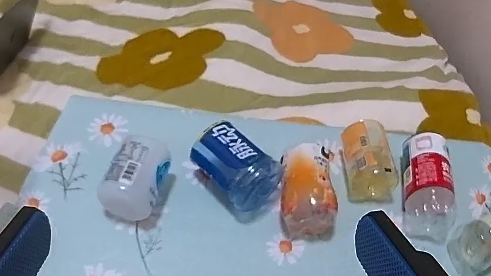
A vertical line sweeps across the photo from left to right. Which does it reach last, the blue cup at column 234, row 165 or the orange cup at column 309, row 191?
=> the orange cup
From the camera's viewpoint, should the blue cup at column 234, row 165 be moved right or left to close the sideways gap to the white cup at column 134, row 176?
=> left
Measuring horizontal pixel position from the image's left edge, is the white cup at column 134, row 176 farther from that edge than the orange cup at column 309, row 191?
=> no
